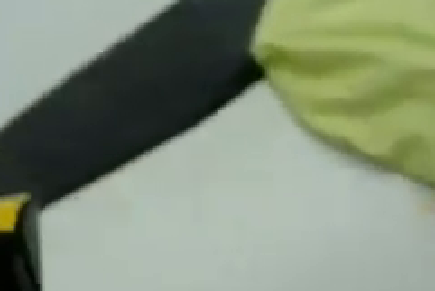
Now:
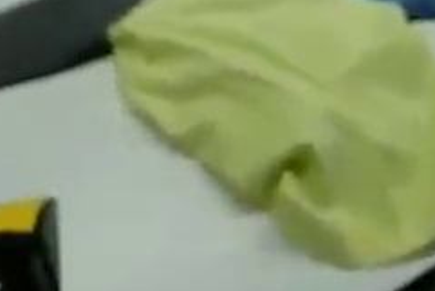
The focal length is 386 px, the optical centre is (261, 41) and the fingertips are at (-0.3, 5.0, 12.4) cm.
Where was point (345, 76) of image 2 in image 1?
out of view
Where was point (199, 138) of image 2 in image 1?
[405, 151]
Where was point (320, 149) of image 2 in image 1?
out of view
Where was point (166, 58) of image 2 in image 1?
[335, 69]
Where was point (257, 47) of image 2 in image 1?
[414, 34]
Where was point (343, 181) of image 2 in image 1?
out of view
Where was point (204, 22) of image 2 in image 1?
[347, 18]
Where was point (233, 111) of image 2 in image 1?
[431, 113]
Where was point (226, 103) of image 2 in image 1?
[420, 107]
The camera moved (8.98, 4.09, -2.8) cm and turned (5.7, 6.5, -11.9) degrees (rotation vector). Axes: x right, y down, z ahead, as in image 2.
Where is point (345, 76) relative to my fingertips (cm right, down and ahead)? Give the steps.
In image 1: out of view, so can't triangulate
Depth by eye: about 32.4 cm
Right of the camera: about 7.2 cm
Down from the camera: about 3.0 cm
Offset = (right, down, depth) - fingertips = (7.2, 3.0, 32.4) - (-0.3, 5.0, 12.4) = (7.5, -2.0, 20.0) cm
Would the fingertips close on that exact spot? no
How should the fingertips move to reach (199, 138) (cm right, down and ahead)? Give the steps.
In image 1: (405, 151)
Lens distortion: too large to triangulate
Depth by eye: about 25.3 cm
Right of the camera: about -4.2 cm
Down from the camera: about 6.5 cm
Offset = (right, down, depth) - fingertips = (-4.2, 6.5, 25.3) - (-0.3, 5.0, 12.4) = (-3.9, 1.5, 12.9) cm
Would the fingertips close on that exact spot? no
